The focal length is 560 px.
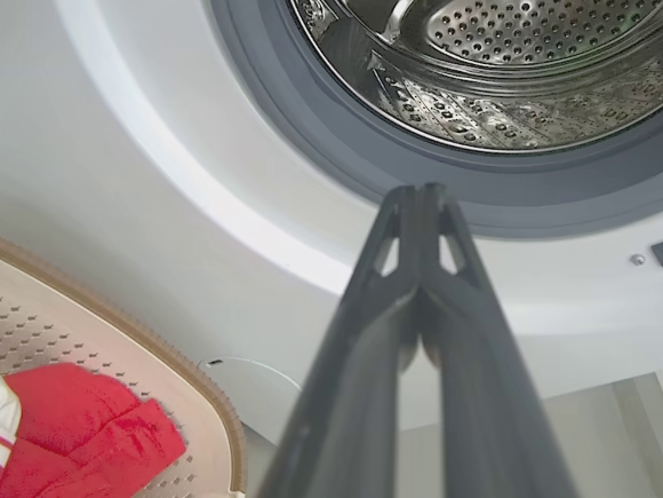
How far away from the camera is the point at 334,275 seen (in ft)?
1.417

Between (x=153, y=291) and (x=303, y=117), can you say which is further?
(x=153, y=291)

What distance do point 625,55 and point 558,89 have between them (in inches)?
3.64

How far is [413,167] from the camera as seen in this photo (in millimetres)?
386

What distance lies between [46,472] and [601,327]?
376 mm

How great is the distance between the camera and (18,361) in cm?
47.4

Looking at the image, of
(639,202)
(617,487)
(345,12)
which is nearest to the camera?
(639,202)

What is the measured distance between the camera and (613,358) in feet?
1.324

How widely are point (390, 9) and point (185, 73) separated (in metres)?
0.394

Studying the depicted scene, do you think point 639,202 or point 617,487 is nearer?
point 639,202

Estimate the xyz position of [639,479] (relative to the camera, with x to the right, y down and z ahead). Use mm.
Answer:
(790, 599, 1430)

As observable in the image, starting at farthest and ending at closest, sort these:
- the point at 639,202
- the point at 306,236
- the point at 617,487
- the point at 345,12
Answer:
1. the point at 617,487
2. the point at 345,12
3. the point at 306,236
4. the point at 639,202

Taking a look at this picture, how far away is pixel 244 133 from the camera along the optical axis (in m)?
0.377

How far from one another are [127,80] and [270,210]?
0.407 feet

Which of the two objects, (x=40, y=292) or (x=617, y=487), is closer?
(x=40, y=292)

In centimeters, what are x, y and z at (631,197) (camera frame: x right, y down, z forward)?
(18.3, -3.0, 32.4)

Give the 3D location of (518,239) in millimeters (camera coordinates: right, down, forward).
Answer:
(127, -5, 377)

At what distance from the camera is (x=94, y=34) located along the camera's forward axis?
1.123 ft

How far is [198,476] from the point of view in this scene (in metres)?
0.478

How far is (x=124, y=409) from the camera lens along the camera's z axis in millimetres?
477

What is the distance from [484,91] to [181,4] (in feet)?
1.487

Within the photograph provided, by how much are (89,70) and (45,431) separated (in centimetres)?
24.9

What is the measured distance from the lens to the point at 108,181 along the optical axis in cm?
41.4
